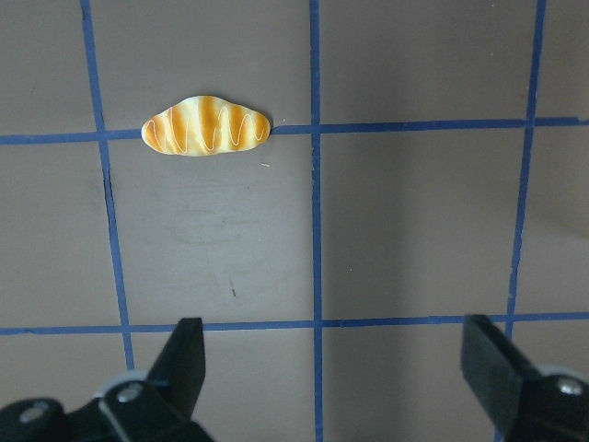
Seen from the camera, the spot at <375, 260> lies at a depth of 518mm.
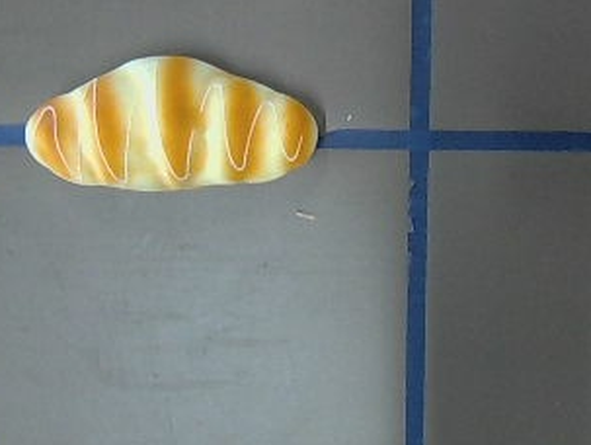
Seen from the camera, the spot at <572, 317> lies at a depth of 465mm.
